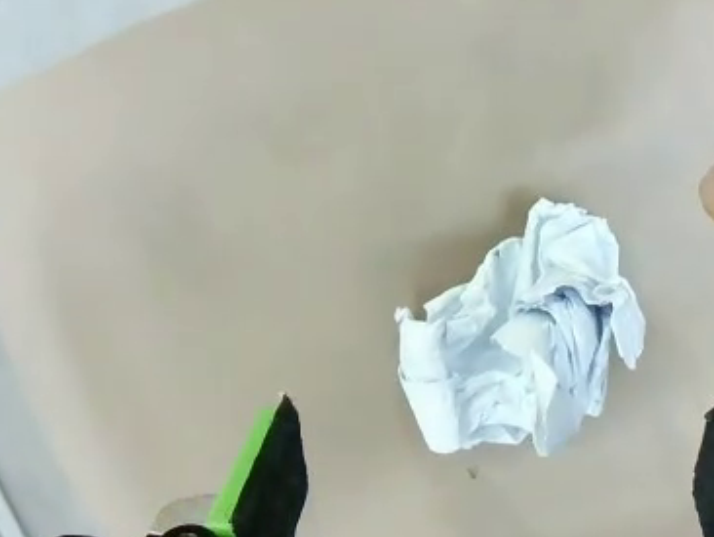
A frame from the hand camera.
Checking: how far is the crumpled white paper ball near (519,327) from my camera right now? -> about 13.8 cm
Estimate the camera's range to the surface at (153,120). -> about 18.1 cm
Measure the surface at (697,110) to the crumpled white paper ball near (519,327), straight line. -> about 7.7 cm
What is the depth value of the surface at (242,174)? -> about 18.1 cm
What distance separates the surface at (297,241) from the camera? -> about 18.4 cm
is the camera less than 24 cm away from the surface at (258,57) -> yes
